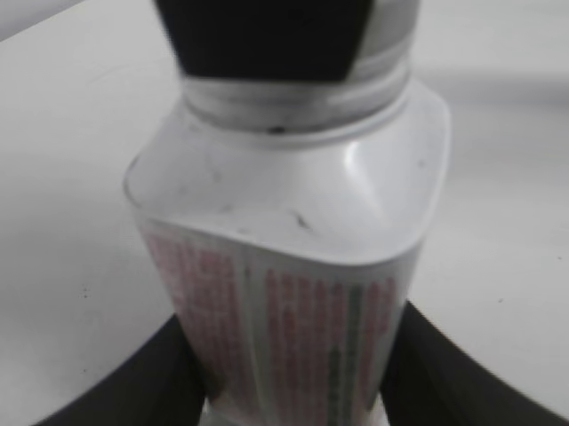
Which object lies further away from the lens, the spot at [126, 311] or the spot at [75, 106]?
The spot at [75, 106] is deeper.

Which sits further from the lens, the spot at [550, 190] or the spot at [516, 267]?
The spot at [550, 190] is further.

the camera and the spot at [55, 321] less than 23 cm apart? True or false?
True.

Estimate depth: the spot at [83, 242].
Maybe 20.0 cm.

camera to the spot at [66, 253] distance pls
The camera is 19.6 cm from the spot at [66, 253].

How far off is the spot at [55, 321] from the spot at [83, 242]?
Around 4.0 cm.

